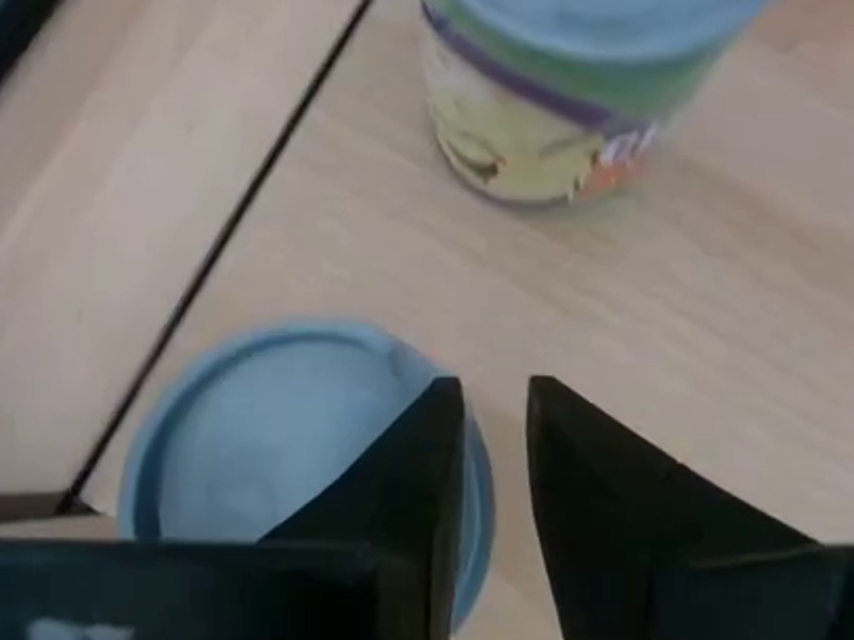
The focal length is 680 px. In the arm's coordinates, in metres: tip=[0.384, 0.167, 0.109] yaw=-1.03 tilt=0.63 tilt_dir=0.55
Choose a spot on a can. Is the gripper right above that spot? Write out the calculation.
Can: at (563, 70)
Going straight down, the gripper lands at: (472, 429)
Gap right in the picture ≈ 0.010 m
Gap up in the picture ≈ 0.049 m
Picture right, in the arm's axes = (cos(yaw), sin(yaw)) = (cos(-1.03), sin(-1.03)) = (0.515, -0.857)
Picture up, in the arm's axes = (-sin(yaw), cos(yaw)) = (0.857, 0.515)
Move = gap right × picture right + gap up × picture up = 0.010 × (0.515, -0.857) + 0.049 × (0.857, 0.515) = (0.047, 0.017) m
Goal = tip + move = (0.384, 0.167) + (0.047, 0.017) = (0.431, 0.184) m
Distance to move = √(0.047² + 0.017²) = 0.050 m
Lined up (within 0.02 m)? 0.050 ≥ 0.02, so no
